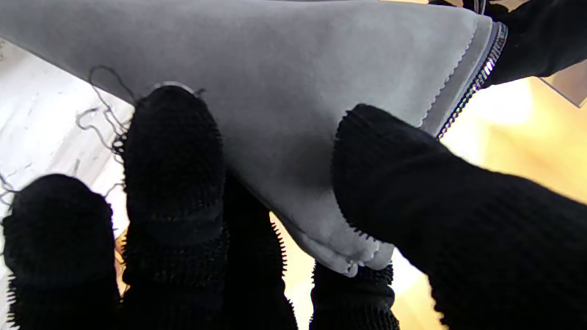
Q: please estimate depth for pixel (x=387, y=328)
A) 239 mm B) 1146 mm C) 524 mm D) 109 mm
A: D
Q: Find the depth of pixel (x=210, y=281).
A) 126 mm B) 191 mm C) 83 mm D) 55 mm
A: C
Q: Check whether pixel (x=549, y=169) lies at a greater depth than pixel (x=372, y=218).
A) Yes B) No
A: A
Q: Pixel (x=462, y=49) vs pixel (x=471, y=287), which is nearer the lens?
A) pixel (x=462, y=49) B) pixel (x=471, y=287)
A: B
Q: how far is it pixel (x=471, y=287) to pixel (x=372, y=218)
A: 23 mm
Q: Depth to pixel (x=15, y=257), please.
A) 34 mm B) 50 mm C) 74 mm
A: C
